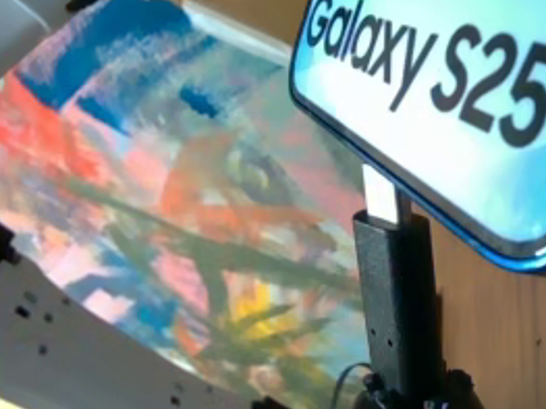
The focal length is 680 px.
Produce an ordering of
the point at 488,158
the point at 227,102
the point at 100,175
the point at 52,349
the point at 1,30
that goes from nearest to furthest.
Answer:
the point at 488,158 < the point at 1,30 < the point at 52,349 < the point at 227,102 < the point at 100,175

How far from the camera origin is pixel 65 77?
104.2cm

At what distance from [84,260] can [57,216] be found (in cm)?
11.8

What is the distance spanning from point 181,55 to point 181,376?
612mm

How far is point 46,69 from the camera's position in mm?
1036

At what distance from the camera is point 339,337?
1399 mm

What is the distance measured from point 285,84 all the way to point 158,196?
339 mm

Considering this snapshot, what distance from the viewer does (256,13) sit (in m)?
0.868

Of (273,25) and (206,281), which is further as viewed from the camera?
(206,281)

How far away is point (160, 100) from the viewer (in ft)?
3.394

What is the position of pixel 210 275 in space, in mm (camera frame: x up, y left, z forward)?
(-133, 111, 1324)

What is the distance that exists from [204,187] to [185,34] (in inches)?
11.52

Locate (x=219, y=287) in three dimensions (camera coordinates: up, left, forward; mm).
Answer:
(-160, 97, 1347)

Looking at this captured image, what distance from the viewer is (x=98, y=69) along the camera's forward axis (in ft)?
3.336

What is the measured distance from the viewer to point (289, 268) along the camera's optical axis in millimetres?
1267

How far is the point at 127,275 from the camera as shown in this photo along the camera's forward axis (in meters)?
1.364

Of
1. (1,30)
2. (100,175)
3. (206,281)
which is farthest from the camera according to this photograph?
(206,281)

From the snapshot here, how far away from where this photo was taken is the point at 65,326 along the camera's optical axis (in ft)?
1.334

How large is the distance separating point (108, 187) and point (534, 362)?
34.87 inches

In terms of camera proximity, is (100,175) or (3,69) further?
(100,175)

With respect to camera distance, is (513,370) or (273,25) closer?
(513,370)

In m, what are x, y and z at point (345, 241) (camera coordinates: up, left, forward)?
(-0.065, -0.131, 1.185)

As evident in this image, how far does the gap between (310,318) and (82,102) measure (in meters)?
0.603
